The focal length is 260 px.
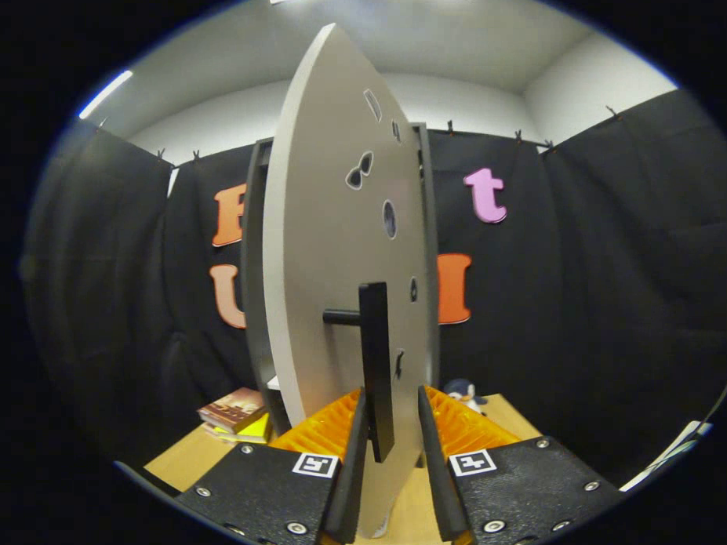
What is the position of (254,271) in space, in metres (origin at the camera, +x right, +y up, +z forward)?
(-0.238, 0.004, 0.525)

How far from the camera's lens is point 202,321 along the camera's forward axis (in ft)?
3.003

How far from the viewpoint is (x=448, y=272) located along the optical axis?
3.044ft

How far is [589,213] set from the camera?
2.322 feet

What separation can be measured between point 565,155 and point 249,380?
5.848 feet

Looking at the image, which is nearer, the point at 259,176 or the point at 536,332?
the point at 259,176

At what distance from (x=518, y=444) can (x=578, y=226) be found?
44.57 inches

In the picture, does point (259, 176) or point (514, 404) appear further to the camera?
point (514, 404)

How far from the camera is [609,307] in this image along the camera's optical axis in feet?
2.001

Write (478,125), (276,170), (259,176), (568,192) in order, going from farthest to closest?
(478,125) → (568,192) → (259,176) → (276,170)

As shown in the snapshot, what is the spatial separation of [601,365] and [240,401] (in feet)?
4.325

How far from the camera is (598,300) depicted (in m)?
0.669

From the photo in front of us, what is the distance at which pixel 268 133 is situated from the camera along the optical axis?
1253 millimetres

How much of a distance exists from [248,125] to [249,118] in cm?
7.5

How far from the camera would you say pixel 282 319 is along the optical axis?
12.3 centimetres

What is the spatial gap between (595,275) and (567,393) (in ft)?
1.989

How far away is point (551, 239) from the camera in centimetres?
86.5

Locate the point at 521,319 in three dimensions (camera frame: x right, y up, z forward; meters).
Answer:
(0.623, -0.212, 0.869)

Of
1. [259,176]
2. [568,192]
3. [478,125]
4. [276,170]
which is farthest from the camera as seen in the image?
[478,125]

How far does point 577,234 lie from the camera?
778 mm

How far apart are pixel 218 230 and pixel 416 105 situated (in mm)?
1381

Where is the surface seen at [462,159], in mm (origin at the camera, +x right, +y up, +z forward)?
(407, 567, 950)
